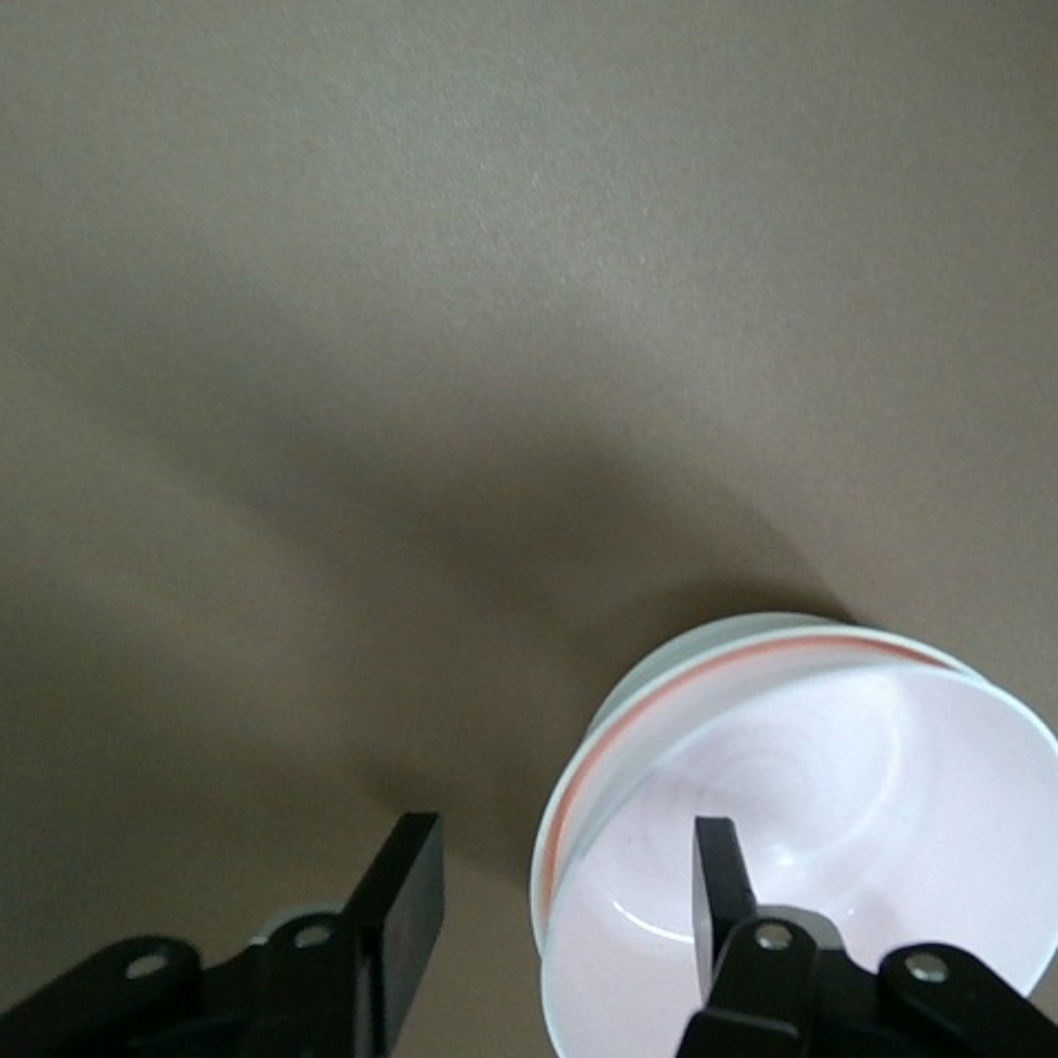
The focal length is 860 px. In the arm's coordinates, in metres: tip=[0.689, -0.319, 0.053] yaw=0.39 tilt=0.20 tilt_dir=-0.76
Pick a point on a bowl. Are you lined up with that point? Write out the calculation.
Bowl: pixel (876, 792)
Going straight down, the gripper lands at: (564, 833)
Offset right in the picture ≈ 0.080 m
Offset up in the picture ≈ -0.019 m (measured in the arm's xy plane; from this camera angle, the point appears above the landing spot)
Picture right, in the arm's axes = (cos(yaw), sin(yaw)) = (cos(0.39), sin(0.39)) = (0.925, 0.380)
Picture up, in the arm's axes = (-sin(yaw), cos(yaw)) = (-0.380, 0.925)
Move = offset right · picture right + offset up · picture up = 0.080 · (0.925, 0.380) + (-0.019) · (-0.380, 0.925) = (0.081, 0.013) m
Target = tip + move = (0.689, -0.319) + (0.081, 0.013) = (0.770, -0.306) m
Length of the move = √(0.081² + 0.013²) = 0.082 m
Lined up (within 0.02 m)? 0.082 ≥ 0.02, so no
